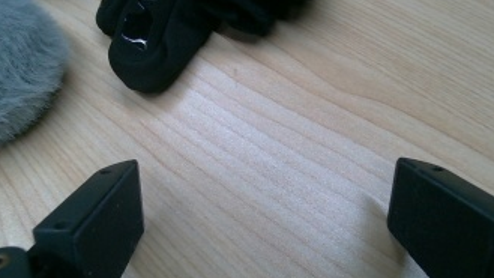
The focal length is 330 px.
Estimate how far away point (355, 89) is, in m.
0.13
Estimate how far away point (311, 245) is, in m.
0.10
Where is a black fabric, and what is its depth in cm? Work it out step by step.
Location: (165, 27)
Opposite edges: (125, 5), (191, 57)
Apparent size = √((191 − 125)² + (57 − 5)²) = 84 px
Actual size ≈ 3.4 cm
Depth = focal length × actual size ÷ apparent size = 330 × 3.4 ÷ 84 = 13.4 cm
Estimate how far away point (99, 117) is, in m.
0.12
